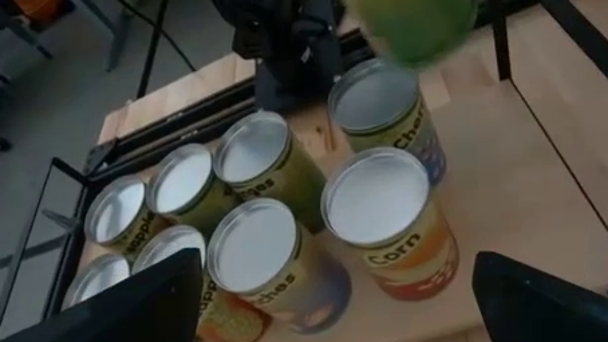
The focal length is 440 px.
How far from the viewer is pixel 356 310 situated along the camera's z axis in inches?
12.83

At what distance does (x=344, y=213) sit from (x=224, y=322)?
0.131m

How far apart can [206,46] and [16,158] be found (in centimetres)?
165.2

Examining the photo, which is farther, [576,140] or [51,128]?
[51,128]

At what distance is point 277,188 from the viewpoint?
1.068 feet

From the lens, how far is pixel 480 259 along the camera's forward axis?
0.107m

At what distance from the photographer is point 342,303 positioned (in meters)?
0.323

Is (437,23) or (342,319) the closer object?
(437,23)

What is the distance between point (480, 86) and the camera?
0.458 metres

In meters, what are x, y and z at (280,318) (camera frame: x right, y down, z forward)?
(-0.016, 0.103, 0.297)

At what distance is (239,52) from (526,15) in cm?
32.7

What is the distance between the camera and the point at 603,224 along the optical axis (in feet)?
0.950

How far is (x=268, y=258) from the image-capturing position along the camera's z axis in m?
0.271

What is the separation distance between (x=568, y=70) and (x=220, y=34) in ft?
8.431

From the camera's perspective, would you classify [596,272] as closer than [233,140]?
Yes

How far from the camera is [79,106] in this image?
3.120m

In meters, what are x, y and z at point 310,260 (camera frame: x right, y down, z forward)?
(0.004, 0.059, 0.283)

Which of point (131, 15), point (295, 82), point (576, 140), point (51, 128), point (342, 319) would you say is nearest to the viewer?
point (342, 319)

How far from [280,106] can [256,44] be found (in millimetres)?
89

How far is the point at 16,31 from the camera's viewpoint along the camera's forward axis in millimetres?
4108

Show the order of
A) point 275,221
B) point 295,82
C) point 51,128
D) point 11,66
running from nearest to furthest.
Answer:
point 275,221 < point 295,82 < point 51,128 < point 11,66

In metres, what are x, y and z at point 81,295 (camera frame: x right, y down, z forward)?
(-0.173, 0.097, 0.330)

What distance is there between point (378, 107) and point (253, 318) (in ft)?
0.610
